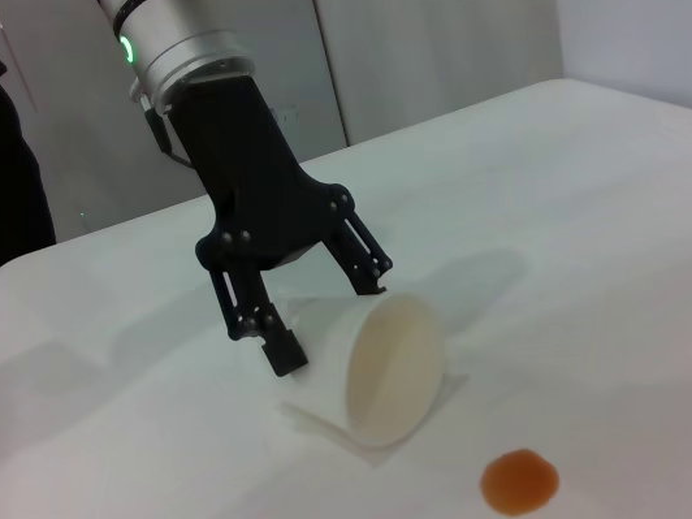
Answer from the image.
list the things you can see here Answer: robot gripper, white cup, orange-brown spot, white table
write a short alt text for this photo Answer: a robot gripper reaching over a tipped white cup beside an orange-brown spot on a white table.
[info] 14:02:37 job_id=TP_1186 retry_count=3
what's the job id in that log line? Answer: the job id is TP_1186.
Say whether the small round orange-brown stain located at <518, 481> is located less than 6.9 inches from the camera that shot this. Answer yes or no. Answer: No
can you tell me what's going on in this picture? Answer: a black robot gripper is positioned over a white cup lying on its side on a white table, with an orange-brown spot on the surface nearby.
